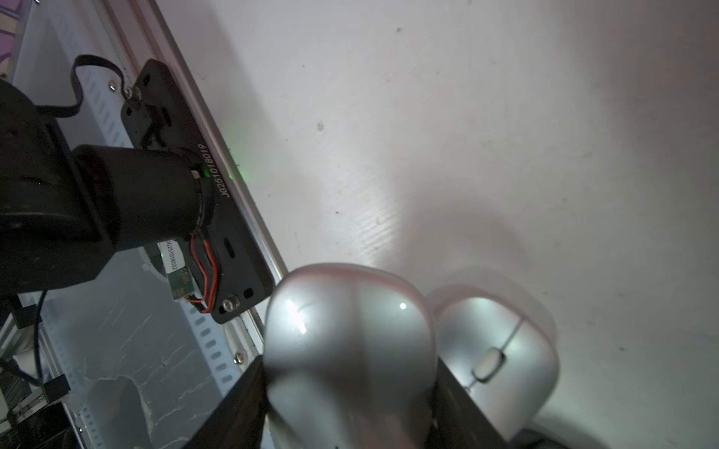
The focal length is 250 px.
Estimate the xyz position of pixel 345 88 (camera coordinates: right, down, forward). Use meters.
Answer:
(-0.001, -0.072, 0.144)

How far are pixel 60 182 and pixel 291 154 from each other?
118 mm

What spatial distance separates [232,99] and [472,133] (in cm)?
16.0

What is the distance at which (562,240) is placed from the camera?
0.11 metres

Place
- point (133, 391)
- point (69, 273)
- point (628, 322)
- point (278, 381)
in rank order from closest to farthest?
point (278, 381) < point (628, 322) < point (69, 273) < point (133, 391)

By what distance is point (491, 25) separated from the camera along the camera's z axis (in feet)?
0.36

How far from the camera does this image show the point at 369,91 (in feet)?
0.45

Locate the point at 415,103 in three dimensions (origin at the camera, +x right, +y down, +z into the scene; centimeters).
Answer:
(3.5, -5.8, 12.9)

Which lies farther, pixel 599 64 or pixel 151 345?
pixel 151 345

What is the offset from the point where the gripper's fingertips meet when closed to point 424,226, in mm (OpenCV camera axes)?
(41, -50, 41)

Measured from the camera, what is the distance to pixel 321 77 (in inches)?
5.86

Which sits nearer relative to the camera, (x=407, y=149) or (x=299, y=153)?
(x=407, y=149)

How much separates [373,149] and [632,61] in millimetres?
106

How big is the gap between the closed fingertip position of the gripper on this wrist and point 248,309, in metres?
0.12

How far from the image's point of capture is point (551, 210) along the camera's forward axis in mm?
112

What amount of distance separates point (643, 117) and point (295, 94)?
6.41 inches

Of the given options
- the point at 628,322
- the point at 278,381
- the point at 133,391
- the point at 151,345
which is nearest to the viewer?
the point at 278,381

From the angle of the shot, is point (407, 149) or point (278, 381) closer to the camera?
point (278, 381)

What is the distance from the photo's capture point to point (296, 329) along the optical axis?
0.255ft

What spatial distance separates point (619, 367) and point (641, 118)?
97mm

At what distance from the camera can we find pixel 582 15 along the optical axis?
9.9cm

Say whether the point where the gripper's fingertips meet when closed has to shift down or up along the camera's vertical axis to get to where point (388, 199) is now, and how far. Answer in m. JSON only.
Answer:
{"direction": "up", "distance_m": 0.064}

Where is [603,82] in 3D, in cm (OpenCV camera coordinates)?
(10.1, -5.2, 9.9)

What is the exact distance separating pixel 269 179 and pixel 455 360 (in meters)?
0.15

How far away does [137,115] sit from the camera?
0.664ft

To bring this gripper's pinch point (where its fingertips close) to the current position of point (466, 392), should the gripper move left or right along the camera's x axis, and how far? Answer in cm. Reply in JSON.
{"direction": "right", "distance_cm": 3.3}

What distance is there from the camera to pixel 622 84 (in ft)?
0.32
